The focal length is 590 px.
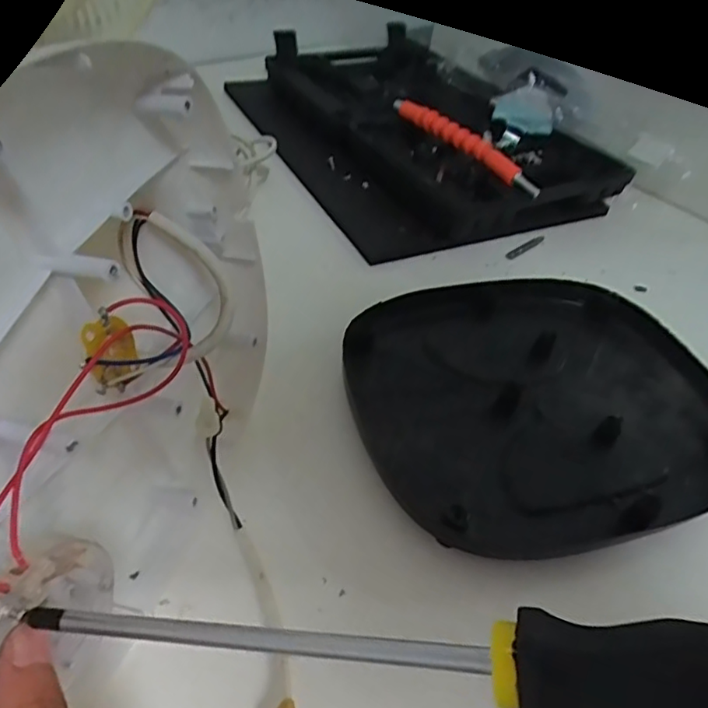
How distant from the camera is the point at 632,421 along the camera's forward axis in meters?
0.347

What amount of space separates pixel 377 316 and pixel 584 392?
136mm

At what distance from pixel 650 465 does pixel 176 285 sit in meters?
0.269

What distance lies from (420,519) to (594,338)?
19.3 centimetres

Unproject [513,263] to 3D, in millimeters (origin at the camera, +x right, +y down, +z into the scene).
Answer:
(129, -73, 472)

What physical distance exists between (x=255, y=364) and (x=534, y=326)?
19.8 centimetres

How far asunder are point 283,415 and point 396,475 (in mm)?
76

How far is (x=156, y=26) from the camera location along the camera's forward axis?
0.694 meters

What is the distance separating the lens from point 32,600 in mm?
168

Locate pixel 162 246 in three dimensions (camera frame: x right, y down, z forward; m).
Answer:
(-0.091, -0.051, 0.277)

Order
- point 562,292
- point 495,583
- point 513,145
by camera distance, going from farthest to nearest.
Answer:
point 513,145 → point 562,292 → point 495,583

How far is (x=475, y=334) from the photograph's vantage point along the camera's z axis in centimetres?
38.3

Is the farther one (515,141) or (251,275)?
(515,141)

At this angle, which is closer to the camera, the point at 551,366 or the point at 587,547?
the point at 587,547

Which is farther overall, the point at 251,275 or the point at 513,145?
the point at 513,145

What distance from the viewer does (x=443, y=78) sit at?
24.33 inches

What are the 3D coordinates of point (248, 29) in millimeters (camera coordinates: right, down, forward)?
(-126, -387, 700)

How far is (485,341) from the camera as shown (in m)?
0.380

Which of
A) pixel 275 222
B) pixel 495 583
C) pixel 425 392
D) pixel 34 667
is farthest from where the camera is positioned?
pixel 275 222

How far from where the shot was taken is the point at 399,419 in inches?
12.93

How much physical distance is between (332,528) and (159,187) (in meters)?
0.175

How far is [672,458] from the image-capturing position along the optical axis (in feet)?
1.075

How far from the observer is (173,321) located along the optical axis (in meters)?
0.272
